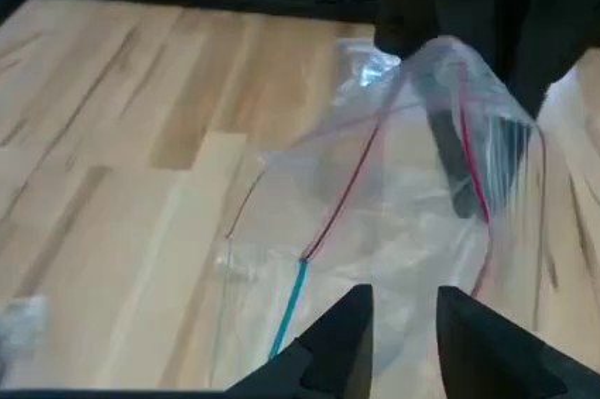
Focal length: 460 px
Distance from the fingertips to the blue strip at x=304, y=264: 24.8 cm.
